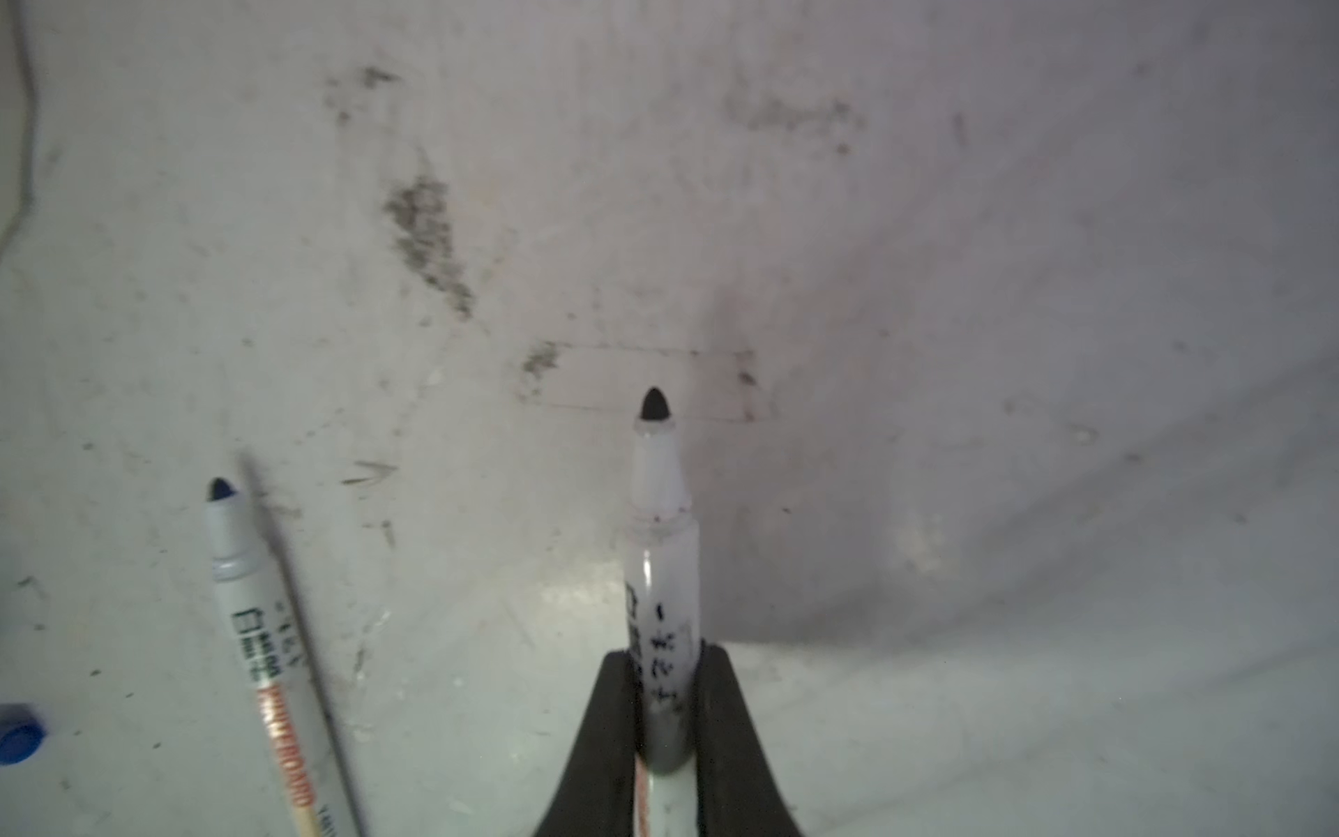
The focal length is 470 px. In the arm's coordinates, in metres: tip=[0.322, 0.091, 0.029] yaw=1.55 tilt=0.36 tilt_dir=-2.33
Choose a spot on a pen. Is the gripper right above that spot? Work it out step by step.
Pen: pixel (248, 585)
Where the gripper would land: (656, 673)
Offset right in the picture ~ -0.108 m
Offset up in the picture ~ 0.002 m
Picture right, in the arm's axes = (cos(yaw), sin(yaw)) = (cos(1.55), sin(1.55)) = (0.021, 1.000)
Picture up, in the arm's axes = (-sin(yaw), cos(yaw)) = (-1.000, 0.021)
Move = offset right * picture right + offset up * picture up = -0.108 * (0.021, 1.000) + 0.002 * (-1.000, 0.021) = (-0.004, -0.108) m
Target = tip + move = (0.322, 0.091) + (-0.004, -0.108) = (0.318, -0.017) m
Distance to move = sqrt((-0.004)**2 + (-0.108)**2) = 0.108 m
Lined up (within 0.02 m)? 0.108 >= 0.02, so no
